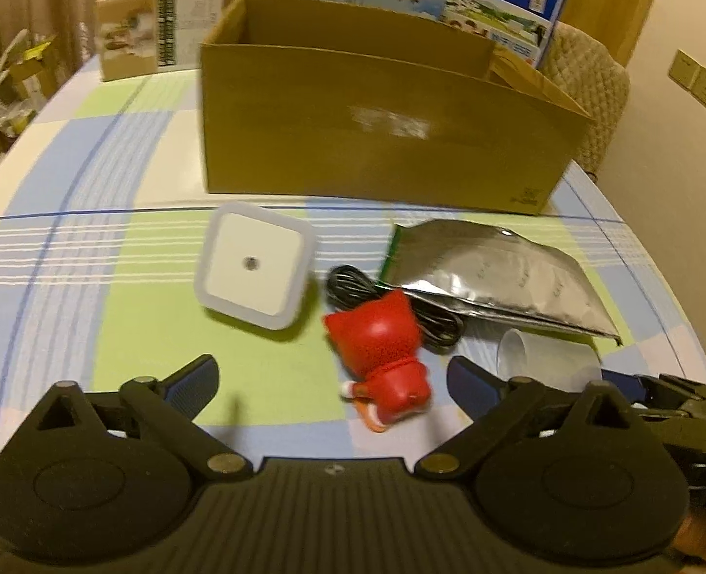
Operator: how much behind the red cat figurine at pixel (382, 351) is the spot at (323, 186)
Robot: About 11.3 centimetres.
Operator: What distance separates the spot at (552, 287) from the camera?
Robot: About 24.4 centimetres.
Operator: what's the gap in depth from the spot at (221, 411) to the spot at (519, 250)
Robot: About 6.3 centimetres.
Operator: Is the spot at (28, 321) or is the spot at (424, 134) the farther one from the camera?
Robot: The spot at (424, 134).
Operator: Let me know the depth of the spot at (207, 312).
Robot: About 23.0 centimetres.
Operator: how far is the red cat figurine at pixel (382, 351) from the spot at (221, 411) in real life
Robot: About 9.9 centimetres.
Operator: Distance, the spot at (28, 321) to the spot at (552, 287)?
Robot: About 39.0 centimetres.
